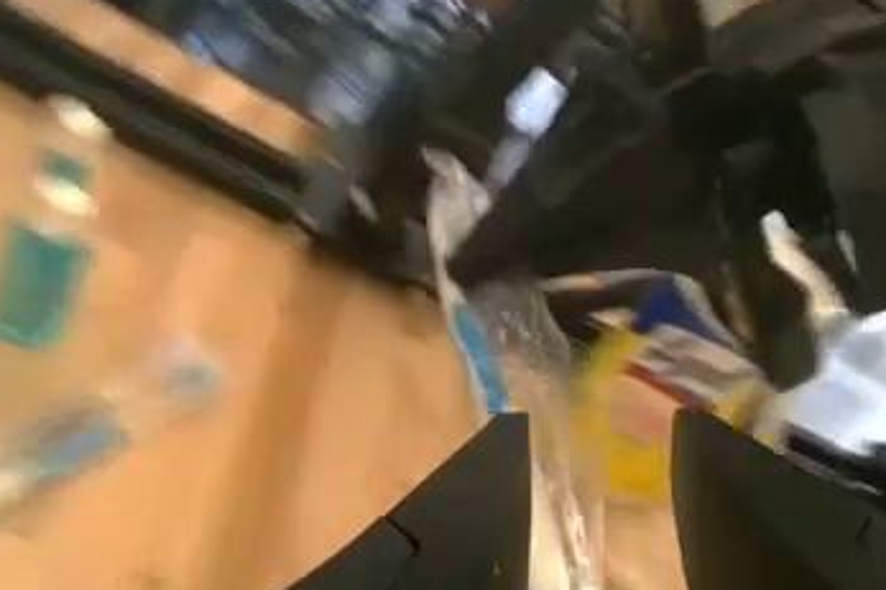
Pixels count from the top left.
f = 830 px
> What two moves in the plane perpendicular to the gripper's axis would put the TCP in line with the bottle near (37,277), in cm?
left: 25.3, down: 7.6
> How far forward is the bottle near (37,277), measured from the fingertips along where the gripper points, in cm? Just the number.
28.0
